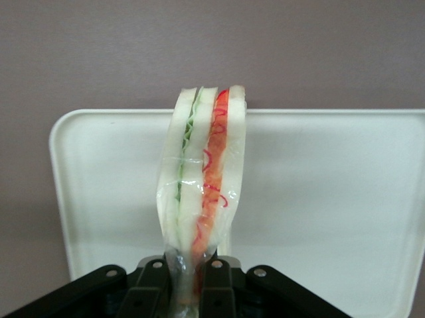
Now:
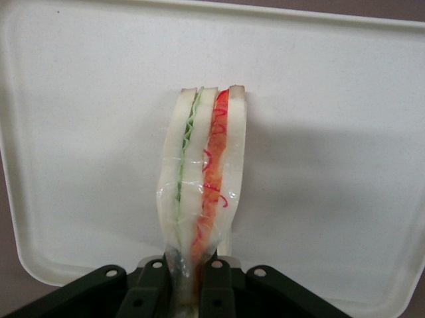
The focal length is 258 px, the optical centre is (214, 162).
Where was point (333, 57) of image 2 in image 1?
[330, 134]
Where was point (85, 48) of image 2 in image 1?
[135, 147]
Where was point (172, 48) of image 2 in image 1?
hidden
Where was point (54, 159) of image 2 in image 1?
[109, 238]
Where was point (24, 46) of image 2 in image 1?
[83, 151]
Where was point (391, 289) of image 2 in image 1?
[395, 301]
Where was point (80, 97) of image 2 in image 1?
[131, 185]
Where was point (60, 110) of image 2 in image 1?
[114, 197]
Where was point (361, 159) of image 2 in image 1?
[360, 204]
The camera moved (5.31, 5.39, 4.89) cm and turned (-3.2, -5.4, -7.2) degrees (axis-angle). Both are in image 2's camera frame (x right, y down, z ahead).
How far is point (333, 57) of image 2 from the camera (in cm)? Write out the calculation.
In image 1: (330, 134)
Lens distortion: small
Without the rotation = (330, 134) rotated by (3.2, 5.4, 7.2) degrees = (365, 135)
Disparity in y = 135 − 57 = 78 px
Pixels from centre = 135 − 162 = -27 px
Depth = (focal length × move down − pixels from centre × move ahead) / disparity = (258 × 5.39 − (-27) × 4.89) / 78 = (1390.62 − (-132.03)) / 78 = 1522.65 / 78 = 19.5 cm
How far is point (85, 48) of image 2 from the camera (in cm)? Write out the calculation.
In image 1: (135, 147)
Lens distortion: small
Without the rotation = (135, 147) rotated by (3.2, 5.4, 7.2) degrees = (164, 125)
Disparity in x = 164 − 85 = 79 px
Pixels from centre = 164 − 214 = -50 px
Depth = (focal length × move right − pixels from centre × move ahead) / disparity = (258 × 5.31 − (-50) × 4.89) / 79 = (1369.98 − (-244.5)) / 79 = 1614.48 / 79 = 20.4 cm
